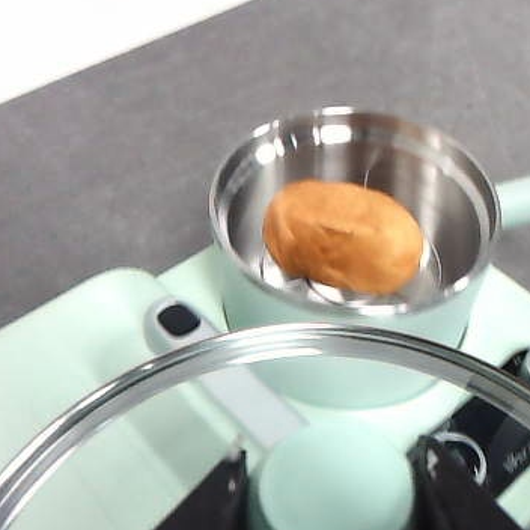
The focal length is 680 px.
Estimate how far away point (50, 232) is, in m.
0.534
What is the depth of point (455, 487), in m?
0.101
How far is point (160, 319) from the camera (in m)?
0.333
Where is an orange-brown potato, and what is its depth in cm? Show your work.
Location: (344, 238)
Edges: (265, 214), (420, 255)
Span in pixels = sqrt((420 - 265)^2 + (255 - 214)^2) = 160 px
Actual span ≈ 8.9 cm
Depth = focal length * actual span / span in pixels = 680 * 8.9 / 160 = 37.8 cm
